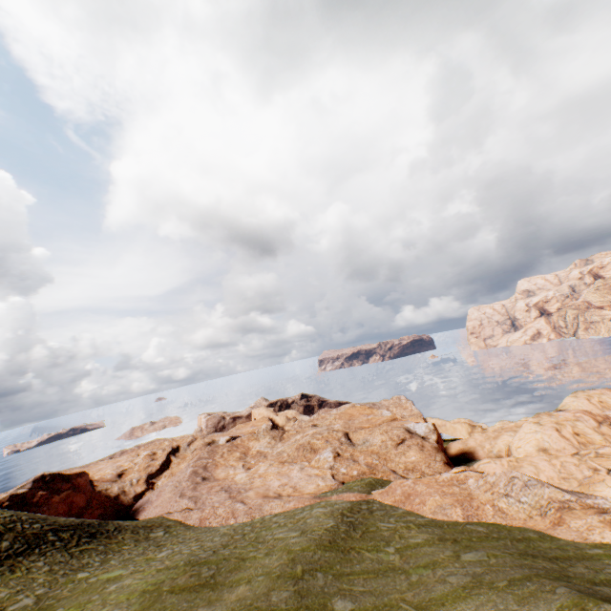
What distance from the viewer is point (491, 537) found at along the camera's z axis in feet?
54.4

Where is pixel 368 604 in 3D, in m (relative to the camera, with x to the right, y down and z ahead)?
(2.42, 11.60, 11.84)

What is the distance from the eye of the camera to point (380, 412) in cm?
5816

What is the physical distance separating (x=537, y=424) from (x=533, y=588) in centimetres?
2911

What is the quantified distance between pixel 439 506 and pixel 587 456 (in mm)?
13456

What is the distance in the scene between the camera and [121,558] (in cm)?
2181

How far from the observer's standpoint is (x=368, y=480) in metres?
33.2

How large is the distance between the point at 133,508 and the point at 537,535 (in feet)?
166

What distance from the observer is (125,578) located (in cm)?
1792

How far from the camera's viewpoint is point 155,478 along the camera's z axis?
54.0 metres

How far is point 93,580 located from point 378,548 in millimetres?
17112

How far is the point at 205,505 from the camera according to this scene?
32906mm

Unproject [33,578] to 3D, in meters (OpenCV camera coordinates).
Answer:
(-16.60, 16.66, 18.67)

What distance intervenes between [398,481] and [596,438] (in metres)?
20.0

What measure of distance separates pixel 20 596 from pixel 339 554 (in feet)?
59.7

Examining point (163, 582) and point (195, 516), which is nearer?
point (163, 582)

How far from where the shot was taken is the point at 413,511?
2283 centimetres

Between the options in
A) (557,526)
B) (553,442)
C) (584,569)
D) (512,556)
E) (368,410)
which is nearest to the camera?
(584,569)

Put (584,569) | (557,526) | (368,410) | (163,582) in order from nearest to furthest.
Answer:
(584,569)
(163,582)
(557,526)
(368,410)

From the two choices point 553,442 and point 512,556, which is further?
point 553,442

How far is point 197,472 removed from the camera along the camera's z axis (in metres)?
44.9

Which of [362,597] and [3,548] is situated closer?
[362,597]

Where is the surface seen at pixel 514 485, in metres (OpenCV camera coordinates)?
(14.03, 12.10, 20.55)
